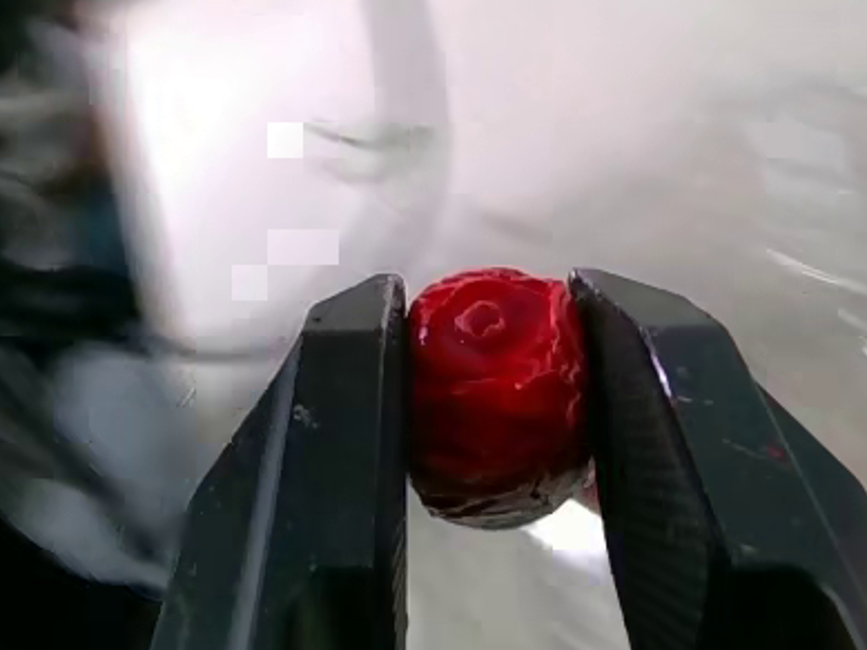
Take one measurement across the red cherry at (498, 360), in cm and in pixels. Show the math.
Actual span ≈ 2.6 cm
Edge pixels: (498, 270), (498, 528)
Span in the image = 528 - 270 = 258 px
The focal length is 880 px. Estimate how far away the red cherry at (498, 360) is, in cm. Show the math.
Distance = focal length × actual span / span in the image = 880 × 2.6 / 258 = 8.9 cm
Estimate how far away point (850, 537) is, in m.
0.059
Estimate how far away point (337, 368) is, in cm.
7.2
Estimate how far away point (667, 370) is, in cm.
7.1
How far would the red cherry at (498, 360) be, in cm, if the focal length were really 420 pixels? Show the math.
Distance = focal length × actual span / span in the image = 420 × 2.6 / 258 = 4.2 cm
